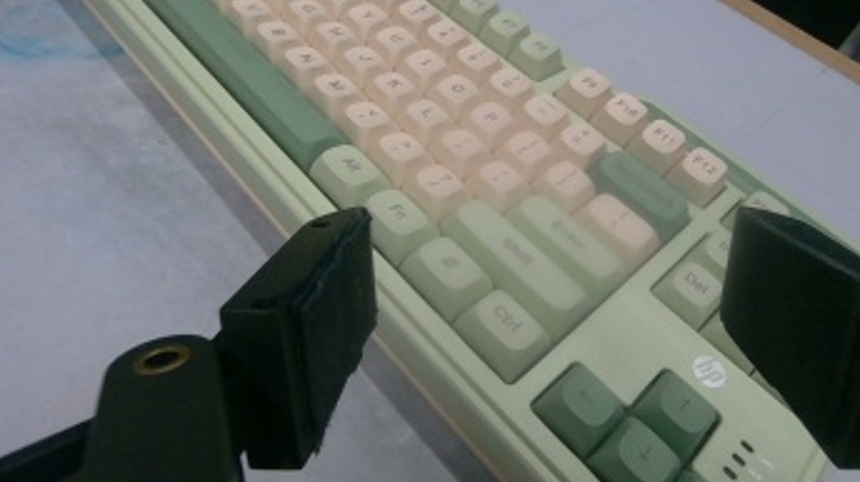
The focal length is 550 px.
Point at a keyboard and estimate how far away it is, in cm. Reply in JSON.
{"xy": [376, 93], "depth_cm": 19.9}
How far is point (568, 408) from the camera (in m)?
0.136
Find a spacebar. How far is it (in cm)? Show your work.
Location: (276, 106)
Edge pixels: (222, 83), (256, 49)
Span in the image = √((256 - 222)² + (83 - 49)²) = 48 px
Actual span ≈ 1.7 cm
Distance from the camera = focal length · actual span / span in the image = 550 · 1.7 / 48 = 19.5 cm
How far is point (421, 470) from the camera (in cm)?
14.5
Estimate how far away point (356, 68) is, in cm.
20.4
